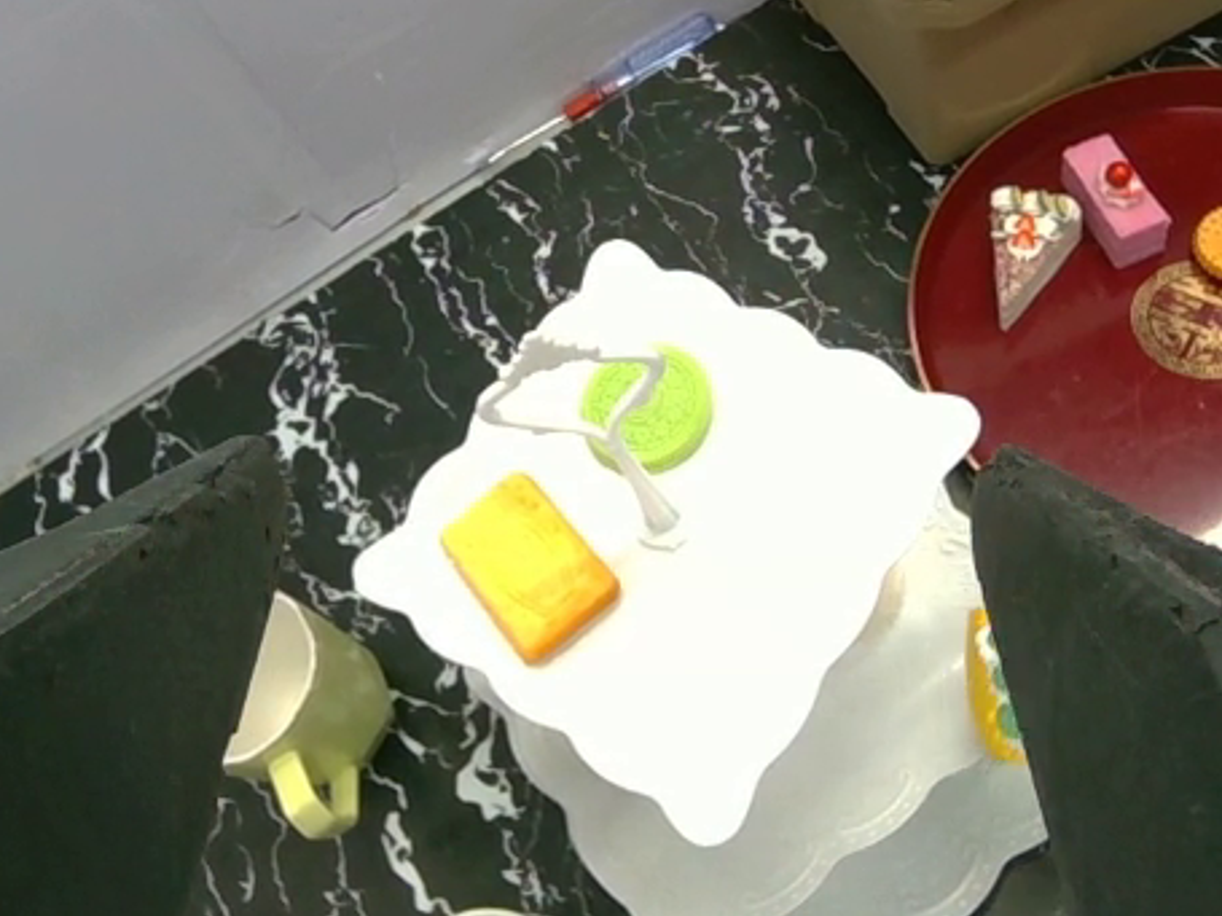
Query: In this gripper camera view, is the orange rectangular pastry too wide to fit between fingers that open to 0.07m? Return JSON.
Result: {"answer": false}
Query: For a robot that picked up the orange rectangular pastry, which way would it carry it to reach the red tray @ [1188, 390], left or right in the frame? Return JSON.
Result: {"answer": "right"}
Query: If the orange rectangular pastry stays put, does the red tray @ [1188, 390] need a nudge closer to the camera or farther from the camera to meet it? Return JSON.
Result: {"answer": "closer"}
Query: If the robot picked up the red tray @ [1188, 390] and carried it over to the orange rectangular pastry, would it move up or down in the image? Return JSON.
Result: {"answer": "down"}
